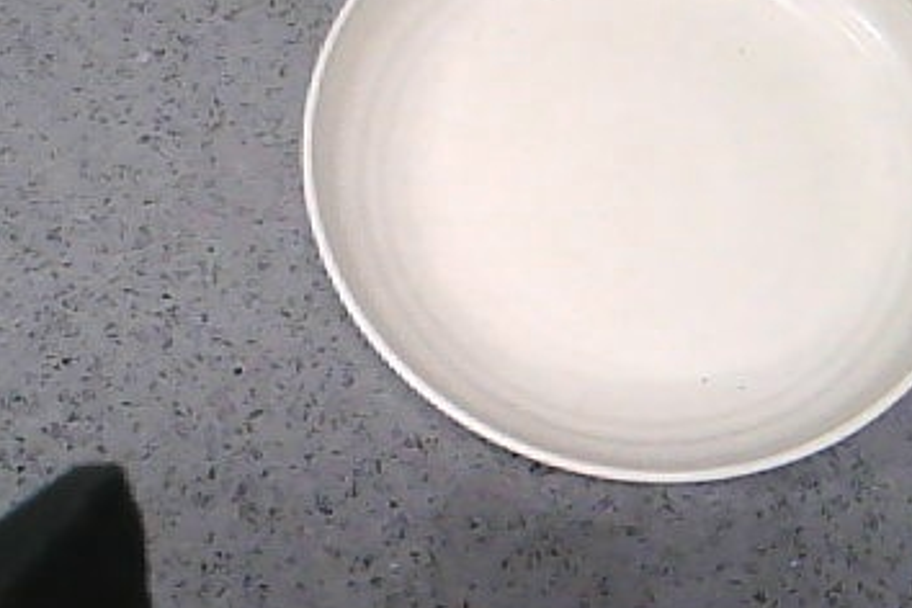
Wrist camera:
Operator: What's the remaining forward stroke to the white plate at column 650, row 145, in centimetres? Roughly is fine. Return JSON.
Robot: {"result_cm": 26}
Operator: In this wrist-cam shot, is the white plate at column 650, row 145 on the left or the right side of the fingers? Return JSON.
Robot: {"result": "right"}
